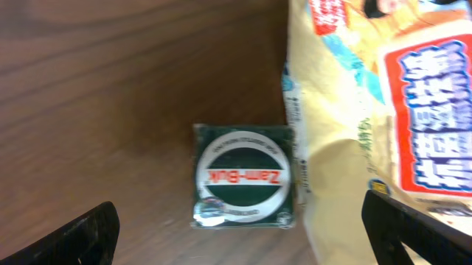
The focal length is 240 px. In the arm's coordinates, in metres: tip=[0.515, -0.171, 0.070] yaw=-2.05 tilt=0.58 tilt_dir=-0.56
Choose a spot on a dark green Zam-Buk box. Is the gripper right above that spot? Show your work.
Dark green Zam-Buk box: at (243, 161)
Where the gripper would land: (229, 201)
Error right in the picture ≈ 0.009 m
Error up in the picture ≈ 0.024 m
Picture right, in the arm's axes = (cos(yaw), sin(yaw)) = (cos(-2.05), sin(-2.05)) = (-0.461, -0.887)
Picture up, in the arm's axes = (-sin(yaw), cos(yaw)) = (0.887, -0.461)
Move = error right × picture right + error up × picture up = 0.009 × (-0.461, -0.887) + 0.024 × (0.887, -0.461) = (0.017, -0.019) m
Goal = tip + move = (0.515, -0.171) + (0.017, -0.019) = (0.532, -0.190) m
Distance to move = √(0.017² + (-0.019)²) = 0.025 m
Lined up (within 0.02 m)? 0.025 ≥ 0.02, so no
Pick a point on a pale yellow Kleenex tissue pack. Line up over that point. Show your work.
Pale yellow Kleenex tissue pack: at (377, 70)
Where the gripper would land: (229, 201)
Error right in the picture ≈ 0.086 m
Error up in the picture ≈ 0.077 m
Picture right, in the arm's axes = (cos(yaw), sin(yaw)) = (cos(-2.05), sin(-2.05)) = (-0.461, -0.887)
Picture up, in the arm's axes = (-sin(yaw), cos(yaw)) = (0.887, -0.461)
Move = error right × picture right + error up × picture up = 0.086 × (-0.461, -0.887) + 0.077 × (0.887, -0.461) = (0.029, -0.112) m
Goal = tip + move = (0.515, -0.171) + (0.029, -0.112) = (0.544, -0.283) m
Distance to move = √(0.029² + (-0.112)²) = 0.116 m
Lined up before moving (within 0.02 m)? 0.116 ≥ 0.02, so no
